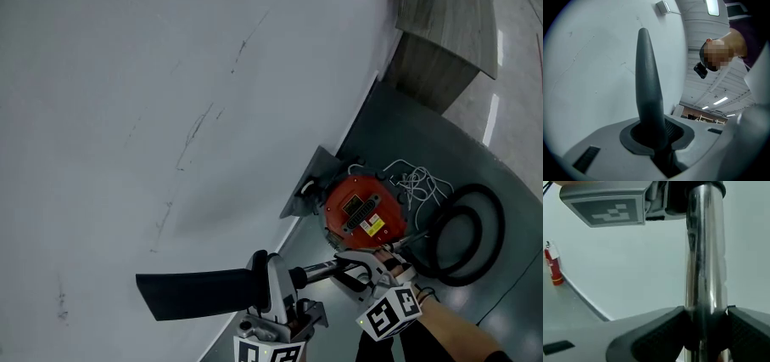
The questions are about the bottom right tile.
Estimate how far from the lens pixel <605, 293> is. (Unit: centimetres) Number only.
68.4
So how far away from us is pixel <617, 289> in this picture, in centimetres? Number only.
59.2
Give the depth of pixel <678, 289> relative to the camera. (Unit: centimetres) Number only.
38.2
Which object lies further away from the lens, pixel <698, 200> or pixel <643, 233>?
pixel <643, 233>
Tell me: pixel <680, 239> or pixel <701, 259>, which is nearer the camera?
pixel <701, 259>
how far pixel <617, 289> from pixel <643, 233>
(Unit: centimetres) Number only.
29.6
